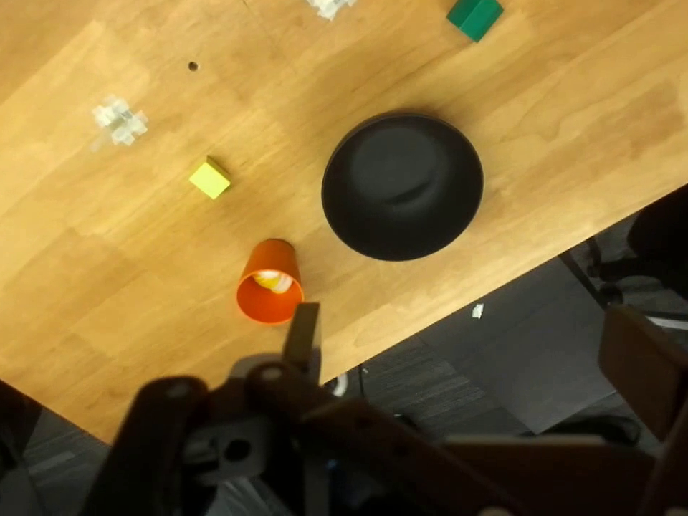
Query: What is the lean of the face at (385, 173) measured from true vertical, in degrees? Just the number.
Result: 89
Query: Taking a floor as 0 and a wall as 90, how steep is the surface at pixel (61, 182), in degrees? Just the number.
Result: 0
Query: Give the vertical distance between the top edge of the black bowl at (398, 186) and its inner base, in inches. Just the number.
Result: 2.2
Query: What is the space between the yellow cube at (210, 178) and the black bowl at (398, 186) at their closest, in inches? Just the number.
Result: 4.1
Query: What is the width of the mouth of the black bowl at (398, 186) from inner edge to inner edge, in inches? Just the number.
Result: 6.1
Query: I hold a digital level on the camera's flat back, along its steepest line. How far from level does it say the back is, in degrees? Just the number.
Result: 34
